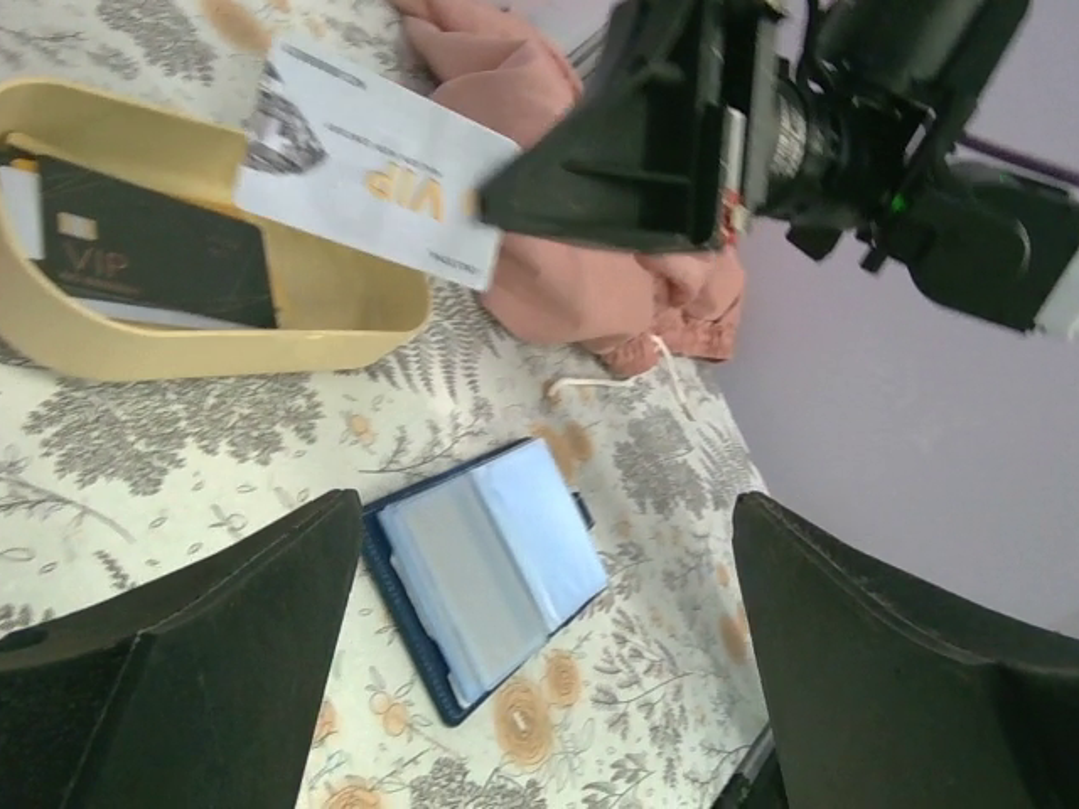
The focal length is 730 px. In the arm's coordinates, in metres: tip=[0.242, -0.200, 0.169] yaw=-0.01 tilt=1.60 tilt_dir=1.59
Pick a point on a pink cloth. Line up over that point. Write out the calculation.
Pink cloth: pixel (601, 299)
Where the gripper would land: (169, 700)
Offset right in the image ≈ 0.168 m
Offset up in the image ≈ 0.311 m
Image right, in the arm's axes = (cos(yaw), sin(yaw)) = (cos(-0.01), sin(-0.01)) = (1.000, -0.010)
Image up, in the arm's axes = (-sin(yaw), cos(yaw)) = (0.010, 1.000)
Move = offset right × image right + offset up × image up = 0.168 × (1.000, -0.010) + 0.311 × (0.010, 1.000) = (0.171, 0.309) m
Target = tip + move = (0.242, -0.200) + (0.171, 0.309) = (0.413, 0.109) m
Distance to move = √(0.171² + 0.309²) = 0.353 m
Lined up to begin with (within 0.02 m)? 0.353 ≥ 0.02, so no
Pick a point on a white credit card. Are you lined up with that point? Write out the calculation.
White credit card: pixel (368, 164)
Where the gripper would land: (169, 700)
Offset right in the image ≈ -0.045 m (as if seen from straight overhead; perspective puts the point's pixel right of the landing spot)
Offset up in the image ≈ 0.119 m
Image right, in the arm's axes = (cos(yaw), sin(yaw)) = (cos(-0.01), sin(-0.01)) = (1.000, -0.010)
Image up, in the arm's axes = (-sin(yaw), cos(yaw)) = (0.010, 1.000)
Move = offset right × image right + offset up × image up = -0.045 × (1.000, -0.010) + 0.119 × (0.010, 1.000) = (-0.044, 0.119) m
Target = tip + move = (0.242, -0.200) + (-0.044, 0.119) = (0.198, -0.081) m
Distance to move = √((-0.044)² + 0.119²) = 0.127 m
Lined up (within 0.02 m)? 0.127 ≥ 0.02, so no
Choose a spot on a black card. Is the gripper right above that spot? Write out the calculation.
Black card: pixel (150, 251)
Where the gripper would land: (169, 700)
Offset right in the image ≈ -0.074 m
Offset up in the image ≈ 0.136 m
Image right, in the arm's axes = (cos(yaw), sin(yaw)) = (cos(-0.01), sin(-0.01)) = (1.000, -0.010)
Image up, in the arm's axes = (-sin(yaw), cos(yaw)) = (0.010, 1.000)
Move = offset right × image right + offset up × image up = -0.074 × (1.000, -0.010) + 0.136 × (0.010, 1.000) = (-0.073, 0.137) m
Target = tip + move = (0.242, -0.200) + (-0.073, 0.137) = (0.169, -0.063) m
Distance to move = √((-0.073)² + 0.137²) = 0.155 m
Lined up (within 0.02 m)? 0.155 ≥ 0.02, so no
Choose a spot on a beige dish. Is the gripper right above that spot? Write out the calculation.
Beige dish: pixel (353, 299)
Where the gripper would land: (169, 700)
Offset right in the image ≈ 0.016 m
Offset up in the image ≈ 0.209 m
Image right, in the arm's axes = (cos(yaw), sin(yaw)) = (cos(-0.01), sin(-0.01)) = (1.000, -0.010)
Image up, in the arm's axes = (-sin(yaw), cos(yaw)) = (0.010, 1.000)
Move = offset right × image right + offset up × image up = 0.016 × (1.000, -0.010) + 0.209 × (0.010, 1.000) = (0.018, 0.209) m
Target = tip + move = (0.242, -0.200) + (0.018, 0.209) = (0.260, 0.009) m
Distance to move = √(0.018² + 0.209²) = 0.210 m
Lined up (within 0.02 m)? 0.210 ≥ 0.02, so no
